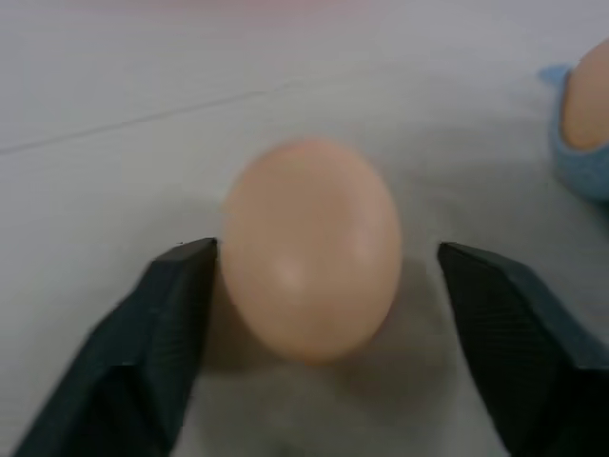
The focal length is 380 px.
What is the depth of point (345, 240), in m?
0.072
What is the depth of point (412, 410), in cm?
7.7
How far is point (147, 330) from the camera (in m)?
0.063
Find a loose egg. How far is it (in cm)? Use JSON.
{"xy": [312, 248], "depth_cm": 7.1}
